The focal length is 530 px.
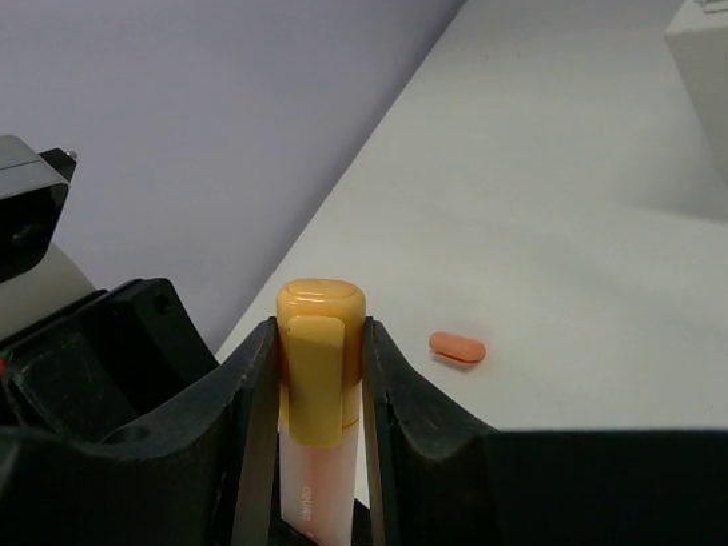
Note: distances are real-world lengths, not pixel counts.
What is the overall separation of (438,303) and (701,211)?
0.203 metres

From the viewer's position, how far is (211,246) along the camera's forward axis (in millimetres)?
671

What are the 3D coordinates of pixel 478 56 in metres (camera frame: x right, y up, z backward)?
(0.138, 0.261, -0.637)

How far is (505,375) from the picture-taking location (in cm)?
38.0

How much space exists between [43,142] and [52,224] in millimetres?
469

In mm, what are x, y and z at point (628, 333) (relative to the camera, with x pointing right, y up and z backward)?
(166, -38, -336)

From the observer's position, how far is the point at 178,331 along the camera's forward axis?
0.619 feet

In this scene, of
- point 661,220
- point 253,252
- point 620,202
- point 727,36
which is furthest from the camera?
point 253,252

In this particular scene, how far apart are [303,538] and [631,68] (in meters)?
0.461

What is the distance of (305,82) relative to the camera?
67.6cm

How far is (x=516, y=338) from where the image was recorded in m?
0.390

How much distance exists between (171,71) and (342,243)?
27.9 cm

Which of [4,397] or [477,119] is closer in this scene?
[4,397]

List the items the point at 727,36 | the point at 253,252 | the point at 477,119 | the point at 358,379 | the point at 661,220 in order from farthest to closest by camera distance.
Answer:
1. the point at 253,252
2. the point at 477,119
3. the point at 661,220
4. the point at 727,36
5. the point at 358,379

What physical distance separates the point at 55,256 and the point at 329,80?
573 millimetres

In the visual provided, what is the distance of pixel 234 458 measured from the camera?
0.259ft

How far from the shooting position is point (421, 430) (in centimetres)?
7.7

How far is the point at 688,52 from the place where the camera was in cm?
27.3

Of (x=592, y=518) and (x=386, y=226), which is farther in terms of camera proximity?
(x=386, y=226)

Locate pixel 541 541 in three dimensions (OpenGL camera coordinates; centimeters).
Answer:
(1.0, -1.5, -3.0)

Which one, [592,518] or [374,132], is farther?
[374,132]

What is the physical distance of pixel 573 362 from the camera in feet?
1.151

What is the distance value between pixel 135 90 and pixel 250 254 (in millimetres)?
242
